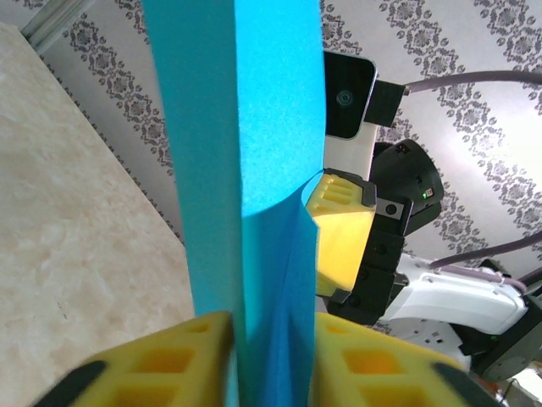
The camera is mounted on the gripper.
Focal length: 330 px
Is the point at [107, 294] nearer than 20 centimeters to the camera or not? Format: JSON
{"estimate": false}
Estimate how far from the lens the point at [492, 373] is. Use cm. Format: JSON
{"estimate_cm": 38.5}
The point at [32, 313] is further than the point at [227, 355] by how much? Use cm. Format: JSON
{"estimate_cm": 25.2}
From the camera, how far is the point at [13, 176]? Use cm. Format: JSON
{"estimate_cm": 41.5}
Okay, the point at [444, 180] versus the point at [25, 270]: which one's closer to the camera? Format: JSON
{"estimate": "point at [25, 270]"}
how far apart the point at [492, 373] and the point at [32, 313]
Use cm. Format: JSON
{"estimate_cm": 51.1}
